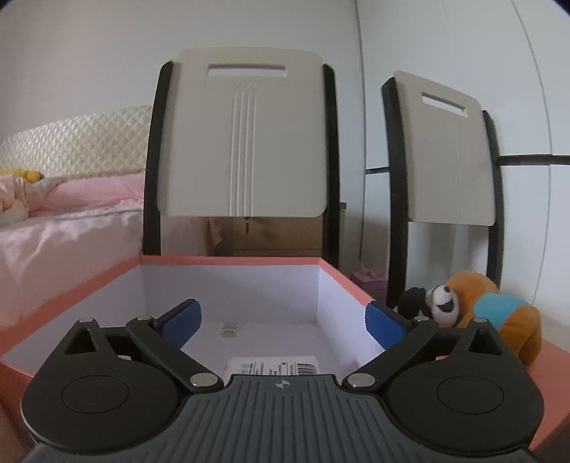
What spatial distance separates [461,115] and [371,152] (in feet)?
2.637

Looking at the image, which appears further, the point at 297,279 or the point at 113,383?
the point at 297,279

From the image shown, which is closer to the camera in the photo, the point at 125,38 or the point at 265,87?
the point at 265,87

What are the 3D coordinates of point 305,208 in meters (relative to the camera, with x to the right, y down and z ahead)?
(0.039, -0.051, 0.450)

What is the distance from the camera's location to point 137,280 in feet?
1.227

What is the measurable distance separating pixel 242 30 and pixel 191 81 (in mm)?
1153

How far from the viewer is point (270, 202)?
442 mm

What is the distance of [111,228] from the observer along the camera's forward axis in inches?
14.41

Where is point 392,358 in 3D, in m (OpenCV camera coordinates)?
(0.033, 0.036, 0.070)

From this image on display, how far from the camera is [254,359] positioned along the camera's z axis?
226mm

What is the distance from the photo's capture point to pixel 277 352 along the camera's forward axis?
343mm

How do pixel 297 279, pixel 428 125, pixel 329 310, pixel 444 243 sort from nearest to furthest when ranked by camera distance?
pixel 329 310, pixel 297 279, pixel 428 125, pixel 444 243

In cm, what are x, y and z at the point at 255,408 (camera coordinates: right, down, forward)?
(-0.6, 3.8, 5.0)

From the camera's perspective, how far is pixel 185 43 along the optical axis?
1114 millimetres

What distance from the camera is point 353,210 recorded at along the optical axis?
1.395 metres

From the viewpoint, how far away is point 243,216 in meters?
0.437

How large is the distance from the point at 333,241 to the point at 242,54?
39.7cm

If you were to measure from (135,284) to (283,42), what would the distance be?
1452 mm

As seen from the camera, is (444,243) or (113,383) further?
(444,243)

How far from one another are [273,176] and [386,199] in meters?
0.878

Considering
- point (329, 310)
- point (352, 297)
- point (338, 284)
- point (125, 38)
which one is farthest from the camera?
point (125, 38)

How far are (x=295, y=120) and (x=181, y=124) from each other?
20.1cm

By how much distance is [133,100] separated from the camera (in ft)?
3.660
